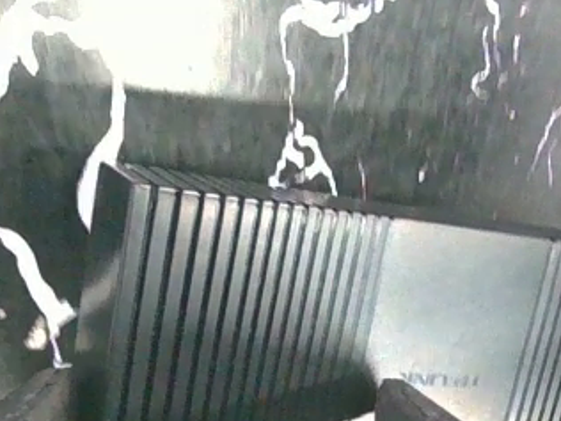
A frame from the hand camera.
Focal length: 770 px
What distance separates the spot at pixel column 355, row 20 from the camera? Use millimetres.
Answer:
167
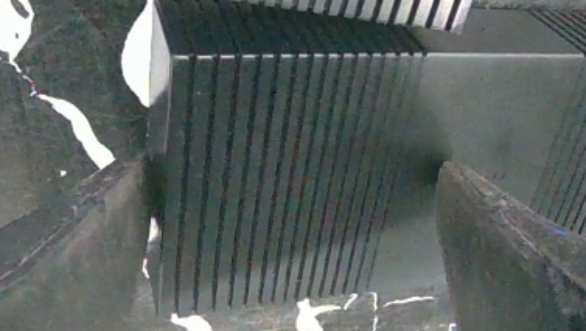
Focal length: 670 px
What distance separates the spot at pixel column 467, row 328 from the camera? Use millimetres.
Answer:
127
